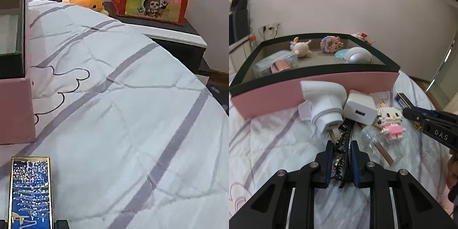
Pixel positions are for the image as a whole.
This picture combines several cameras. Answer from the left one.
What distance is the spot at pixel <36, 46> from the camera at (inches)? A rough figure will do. I'd estimate 9 in.
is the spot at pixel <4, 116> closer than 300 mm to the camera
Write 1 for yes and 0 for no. 1
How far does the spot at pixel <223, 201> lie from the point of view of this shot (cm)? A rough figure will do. Close to 15 cm.
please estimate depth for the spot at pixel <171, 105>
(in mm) It's 200 mm away.
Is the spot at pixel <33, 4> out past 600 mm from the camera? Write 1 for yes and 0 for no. 0
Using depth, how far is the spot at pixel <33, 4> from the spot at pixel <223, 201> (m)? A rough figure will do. roughly 0.31 m
